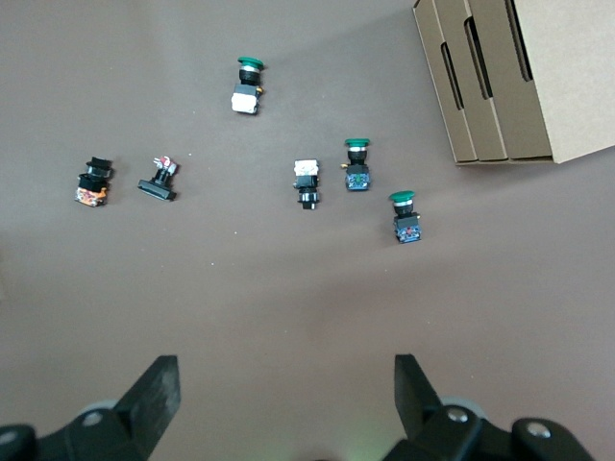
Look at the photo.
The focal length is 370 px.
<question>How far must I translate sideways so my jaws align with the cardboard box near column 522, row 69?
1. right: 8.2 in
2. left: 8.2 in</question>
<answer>1. right: 8.2 in</answer>
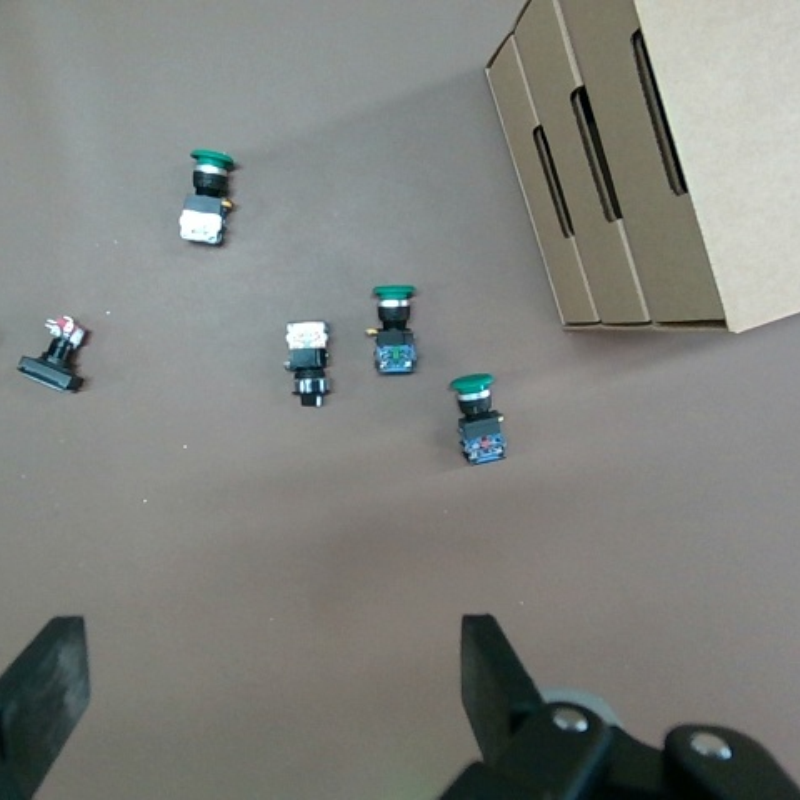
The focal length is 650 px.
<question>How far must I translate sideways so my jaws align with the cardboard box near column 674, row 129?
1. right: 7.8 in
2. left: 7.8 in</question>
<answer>1. right: 7.8 in</answer>
